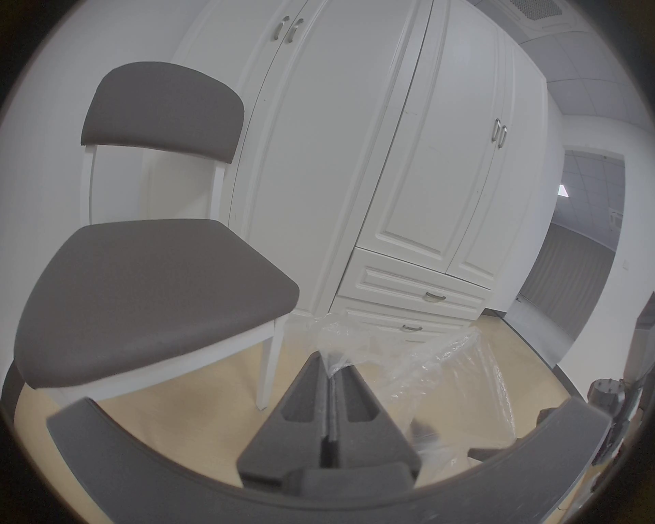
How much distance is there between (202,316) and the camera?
0.149 m

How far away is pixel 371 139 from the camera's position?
42.3 cm

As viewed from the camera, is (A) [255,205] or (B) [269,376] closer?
(B) [269,376]

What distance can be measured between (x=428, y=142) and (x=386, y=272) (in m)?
0.446

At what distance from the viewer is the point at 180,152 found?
0.962 ft

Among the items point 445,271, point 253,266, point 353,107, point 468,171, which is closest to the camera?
point 253,266

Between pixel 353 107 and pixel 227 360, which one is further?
pixel 227 360

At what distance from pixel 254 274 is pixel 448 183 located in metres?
0.623

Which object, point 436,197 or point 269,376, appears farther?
point 436,197

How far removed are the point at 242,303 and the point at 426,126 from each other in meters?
0.646

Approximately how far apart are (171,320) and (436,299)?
800 mm

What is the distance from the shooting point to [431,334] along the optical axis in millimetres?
765

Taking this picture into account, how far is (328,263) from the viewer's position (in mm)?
573

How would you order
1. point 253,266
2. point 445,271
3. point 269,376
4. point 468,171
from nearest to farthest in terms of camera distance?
point 253,266, point 269,376, point 468,171, point 445,271

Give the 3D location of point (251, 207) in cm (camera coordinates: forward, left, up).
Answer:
(48.3, 22.4, 16.3)

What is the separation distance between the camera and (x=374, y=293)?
0.622 m

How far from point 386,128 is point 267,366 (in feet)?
2.168

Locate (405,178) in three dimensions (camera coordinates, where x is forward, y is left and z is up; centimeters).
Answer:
(47.3, -23.3, 25.3)

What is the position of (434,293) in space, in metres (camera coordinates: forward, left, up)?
(0.643, -0.432, -0.126)

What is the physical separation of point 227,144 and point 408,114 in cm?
51.1

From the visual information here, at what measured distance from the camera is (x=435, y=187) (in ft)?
1.596

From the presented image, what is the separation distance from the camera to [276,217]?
0.502 m

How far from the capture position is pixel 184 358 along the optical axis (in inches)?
5.85
